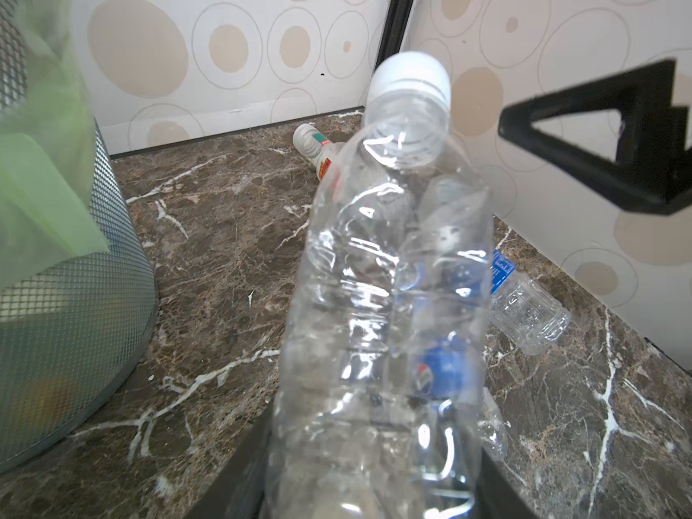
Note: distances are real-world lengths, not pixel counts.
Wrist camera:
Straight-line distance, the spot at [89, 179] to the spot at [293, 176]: 302 mm.
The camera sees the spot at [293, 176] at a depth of 439 mm.
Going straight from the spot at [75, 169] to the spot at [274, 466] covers 155 mm.
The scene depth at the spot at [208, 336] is 278 mm.
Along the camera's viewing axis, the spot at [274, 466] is 63 mm out.
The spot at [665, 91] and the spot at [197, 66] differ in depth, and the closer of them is the spot at [665, 91].
